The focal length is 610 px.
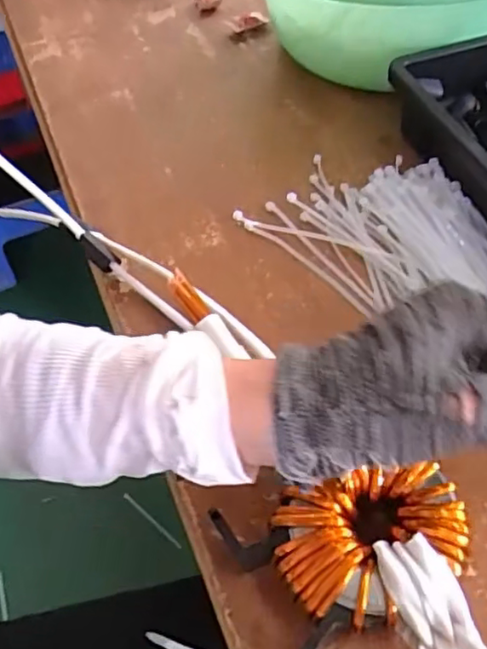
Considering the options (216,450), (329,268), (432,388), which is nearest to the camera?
(432,388)

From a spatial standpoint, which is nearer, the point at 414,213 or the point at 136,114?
the point at 414,213

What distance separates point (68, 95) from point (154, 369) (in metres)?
0.442

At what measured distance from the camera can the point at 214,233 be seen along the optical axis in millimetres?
463

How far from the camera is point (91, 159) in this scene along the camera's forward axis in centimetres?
52.2

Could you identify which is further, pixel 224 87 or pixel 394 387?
pixel 224 87

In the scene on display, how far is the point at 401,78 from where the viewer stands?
46.8cm

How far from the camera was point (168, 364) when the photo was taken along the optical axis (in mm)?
248

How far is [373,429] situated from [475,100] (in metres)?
0.371

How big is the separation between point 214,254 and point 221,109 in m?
0.202

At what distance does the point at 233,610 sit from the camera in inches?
11.89

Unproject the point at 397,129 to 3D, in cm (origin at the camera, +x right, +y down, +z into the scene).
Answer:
(13.3, -16.9, 51.7)

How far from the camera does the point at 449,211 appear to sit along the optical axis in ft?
1.400

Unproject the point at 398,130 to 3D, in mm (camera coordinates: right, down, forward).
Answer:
(133, -167, 516)

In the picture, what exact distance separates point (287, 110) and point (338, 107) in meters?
0.049

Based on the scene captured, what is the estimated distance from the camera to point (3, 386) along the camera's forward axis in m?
0.268

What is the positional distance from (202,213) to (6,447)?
0.253 metres

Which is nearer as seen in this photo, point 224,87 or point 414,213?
point 414,213

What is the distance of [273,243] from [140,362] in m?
0.222

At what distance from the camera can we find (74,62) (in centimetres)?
63.7

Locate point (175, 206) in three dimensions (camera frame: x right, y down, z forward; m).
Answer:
(-0.053, -0.093, 0.483)

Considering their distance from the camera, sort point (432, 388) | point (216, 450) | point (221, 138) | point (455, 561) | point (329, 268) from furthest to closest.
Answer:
point (221, 138), point (329, 268), point (455, 561), point (216, 450), point (432, 388)

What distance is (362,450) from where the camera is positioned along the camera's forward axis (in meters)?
0.219
